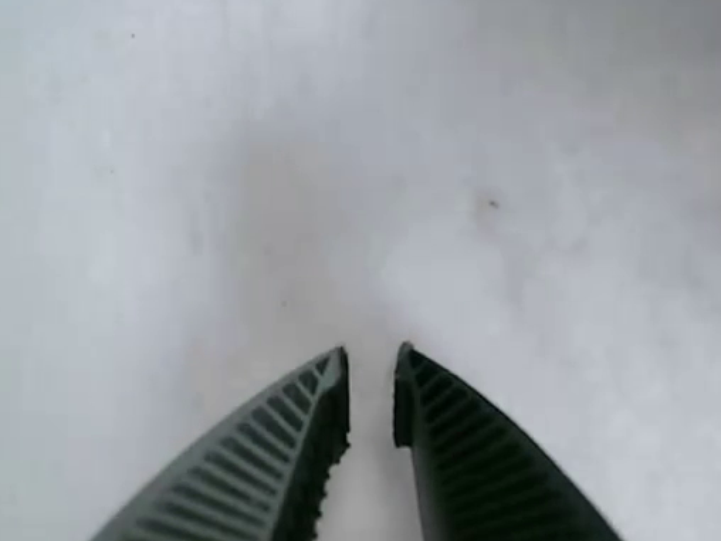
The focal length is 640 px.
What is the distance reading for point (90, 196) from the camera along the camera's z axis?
19.2cm

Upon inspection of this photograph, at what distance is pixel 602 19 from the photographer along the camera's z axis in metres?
0.124

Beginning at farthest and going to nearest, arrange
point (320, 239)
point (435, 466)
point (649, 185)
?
point (320, 239) > point (649, 185) > point (435, 466)

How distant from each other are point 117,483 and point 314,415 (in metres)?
0.099

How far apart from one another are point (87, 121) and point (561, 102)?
13.9 centimetres

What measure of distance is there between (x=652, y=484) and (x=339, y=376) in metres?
0.060

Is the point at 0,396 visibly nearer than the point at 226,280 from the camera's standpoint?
No

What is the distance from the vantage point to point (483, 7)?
136 millimetres

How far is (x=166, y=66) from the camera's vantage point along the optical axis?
18.0 centimetres

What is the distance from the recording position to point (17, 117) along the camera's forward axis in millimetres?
210

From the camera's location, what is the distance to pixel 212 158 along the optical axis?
0.171 metres

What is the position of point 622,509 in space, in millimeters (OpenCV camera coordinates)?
(48, 44, 118)

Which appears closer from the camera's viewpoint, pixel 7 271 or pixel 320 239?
pixel 320 239

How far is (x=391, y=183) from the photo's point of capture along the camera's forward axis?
0.145 m

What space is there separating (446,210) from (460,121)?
0.064ft

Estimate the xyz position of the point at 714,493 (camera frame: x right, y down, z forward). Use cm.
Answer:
(6.2, 3.9, 11.1)

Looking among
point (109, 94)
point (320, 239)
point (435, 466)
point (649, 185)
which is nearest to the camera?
point (435, 466)

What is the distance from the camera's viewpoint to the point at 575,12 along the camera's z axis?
0.127 metres

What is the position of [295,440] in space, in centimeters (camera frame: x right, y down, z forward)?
(-1.0, 2.7, 10.3)

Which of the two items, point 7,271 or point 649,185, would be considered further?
point 7,271

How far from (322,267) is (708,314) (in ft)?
0.269

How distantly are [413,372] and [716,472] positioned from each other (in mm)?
55

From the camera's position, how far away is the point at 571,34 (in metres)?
0.127
